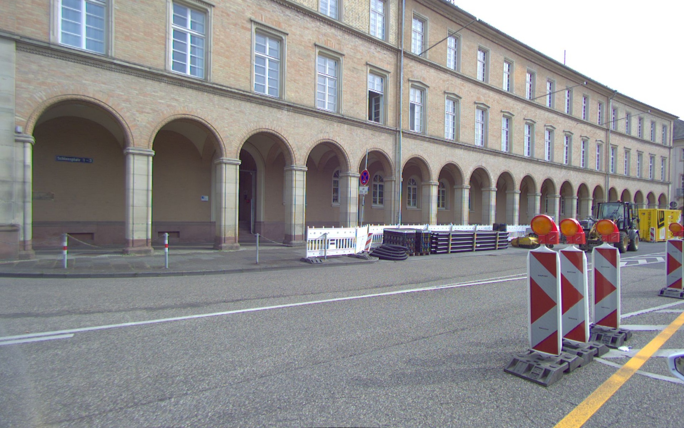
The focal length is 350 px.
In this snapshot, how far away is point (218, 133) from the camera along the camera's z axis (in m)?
13.3

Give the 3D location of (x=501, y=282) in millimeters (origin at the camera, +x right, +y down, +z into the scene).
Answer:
(3702, 1496, 8261)

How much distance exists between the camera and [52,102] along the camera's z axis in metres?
10.6

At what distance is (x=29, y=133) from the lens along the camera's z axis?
9.95 metres

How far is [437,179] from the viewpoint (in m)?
26.2

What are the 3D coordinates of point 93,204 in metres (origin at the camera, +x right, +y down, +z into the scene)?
(-9.68, -0.45, 13.51)

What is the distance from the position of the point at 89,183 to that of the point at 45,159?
151 cm

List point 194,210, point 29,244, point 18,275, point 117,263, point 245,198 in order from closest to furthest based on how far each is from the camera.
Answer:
point 18,275 → point 117,263 → point 29,244 → point 194,210 → point 245,198

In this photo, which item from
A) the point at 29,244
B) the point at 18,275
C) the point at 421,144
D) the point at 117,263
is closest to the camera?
the point at 18,275

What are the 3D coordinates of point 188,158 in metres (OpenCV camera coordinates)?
(-6.94, -2.47, 15.56)

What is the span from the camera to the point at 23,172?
9.95 m

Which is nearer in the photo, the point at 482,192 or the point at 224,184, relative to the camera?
the point at 224,184

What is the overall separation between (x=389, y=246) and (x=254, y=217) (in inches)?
305

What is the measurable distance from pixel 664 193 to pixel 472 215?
3178 cm

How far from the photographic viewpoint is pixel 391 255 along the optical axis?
13274 mm

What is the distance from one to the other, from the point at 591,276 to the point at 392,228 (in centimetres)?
1013

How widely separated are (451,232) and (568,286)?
12.4 metres

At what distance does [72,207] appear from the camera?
43.1 feet

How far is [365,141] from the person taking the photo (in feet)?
58.6

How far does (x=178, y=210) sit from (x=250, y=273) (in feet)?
27.3

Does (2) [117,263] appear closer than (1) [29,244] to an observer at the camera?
Yes

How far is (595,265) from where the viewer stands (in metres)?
4.74

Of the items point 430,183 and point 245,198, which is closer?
point 245,198
